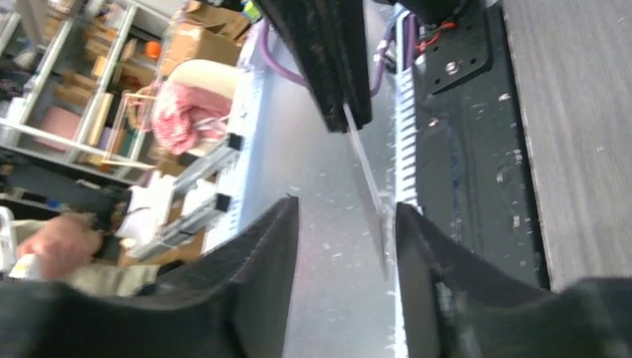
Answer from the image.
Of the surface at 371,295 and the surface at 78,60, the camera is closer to the surface at 371,295.
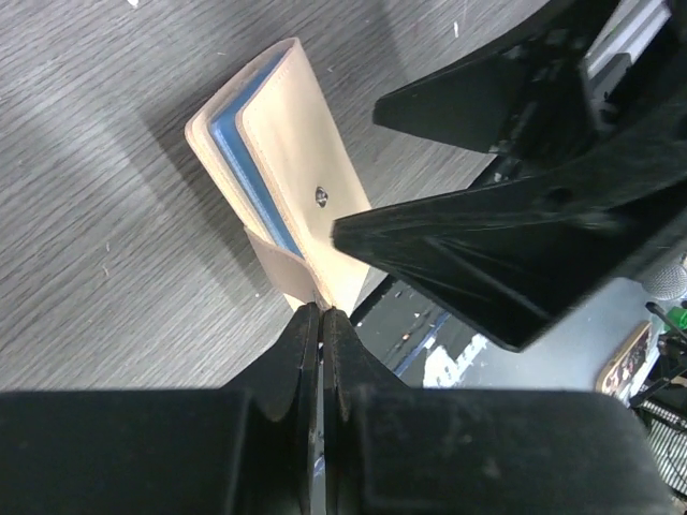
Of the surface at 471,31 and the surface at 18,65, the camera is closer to the surface at 18,65.
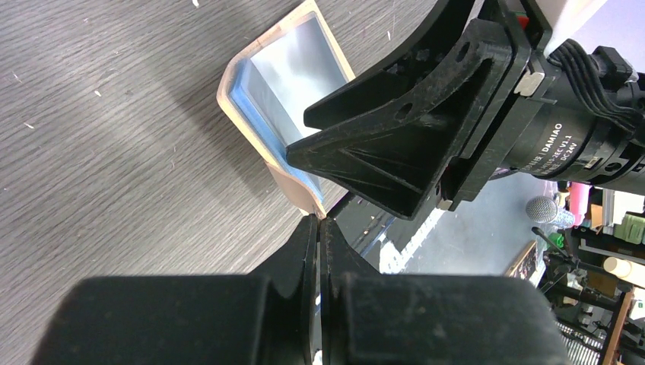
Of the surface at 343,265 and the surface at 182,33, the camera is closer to the surface at 343,265.
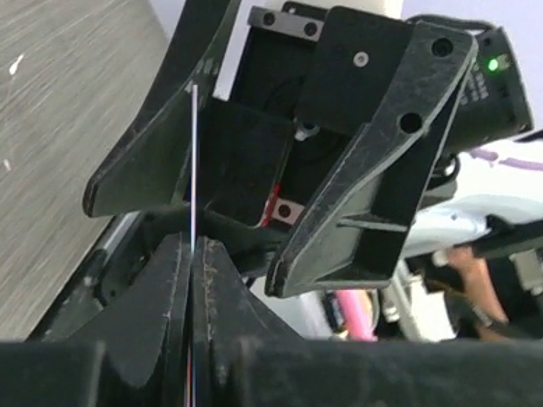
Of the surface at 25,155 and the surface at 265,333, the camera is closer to the surface at 265,333.
